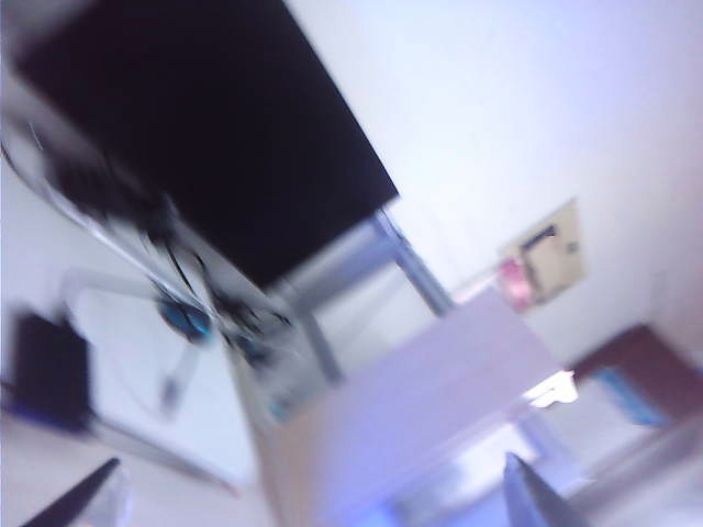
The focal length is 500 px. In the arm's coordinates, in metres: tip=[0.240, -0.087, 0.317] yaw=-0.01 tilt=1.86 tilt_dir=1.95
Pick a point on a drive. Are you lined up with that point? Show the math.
Drive: at (48, 368)
Where the gripper would land if lowered vertically: below the picture
Offset right in the picture ≈ -0.108 m
Offset up in the picture ≈ 0.340 m
Picture right, in the arm's axes = (cos(yaw), sin(yaw)) = (cos(-0.01), sin(-0.01)) = (1.000, -0.010)
Picture up, in the arm's axes = (-sin(yaw), cos(yaw)) = (0.010, 1.000)
Move = offset right × picture right + offset up × picture up = -0.108 × (1.000, -0.010) + 0.340 × (0.010, 1.000) = (-0.105, 0.341) m
Target = tip + move = (0.240, -0.087) + (-0.105, 0.341) = (0.135, 0.254) m
Length of the move = √((-0.105)² + 0.341²) = 0.357 m
Lined up (within 0.02 m)? 0.357 ≥ 0.02, so no
